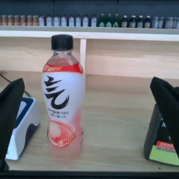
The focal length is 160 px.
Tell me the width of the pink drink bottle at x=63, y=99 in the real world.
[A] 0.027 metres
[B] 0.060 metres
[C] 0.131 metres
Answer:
[B]
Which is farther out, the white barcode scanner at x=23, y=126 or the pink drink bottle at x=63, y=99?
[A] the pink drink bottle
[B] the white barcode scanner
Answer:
[B]
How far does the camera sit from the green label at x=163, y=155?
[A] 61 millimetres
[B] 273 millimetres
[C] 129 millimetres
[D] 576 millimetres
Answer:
[B]
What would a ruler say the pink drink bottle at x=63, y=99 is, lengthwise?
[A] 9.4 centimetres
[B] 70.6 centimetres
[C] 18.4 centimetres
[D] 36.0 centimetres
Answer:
[C]
